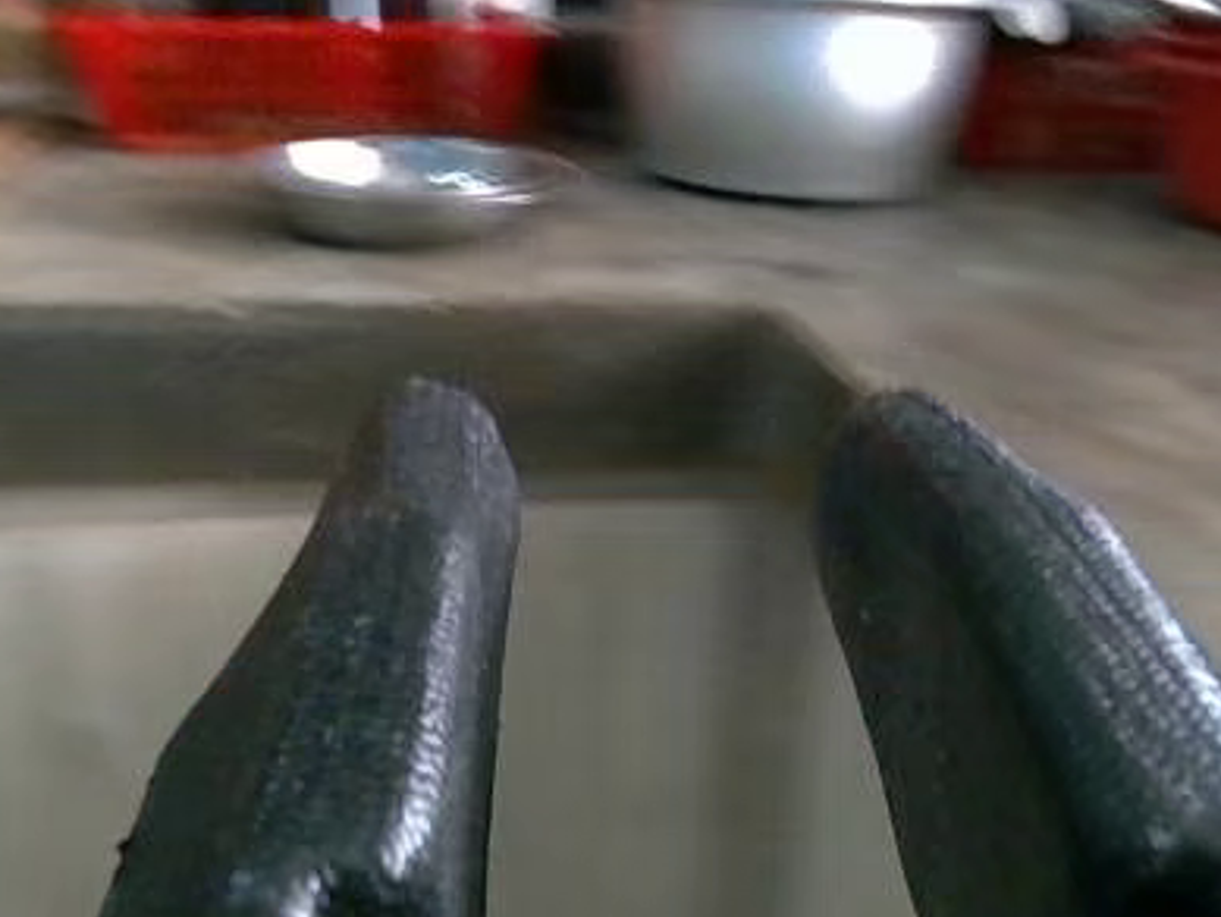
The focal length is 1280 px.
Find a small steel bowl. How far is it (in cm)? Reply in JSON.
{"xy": [362, 193], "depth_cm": 57.4}
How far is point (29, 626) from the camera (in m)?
0.53
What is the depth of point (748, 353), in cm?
53.9
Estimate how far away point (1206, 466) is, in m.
0.38
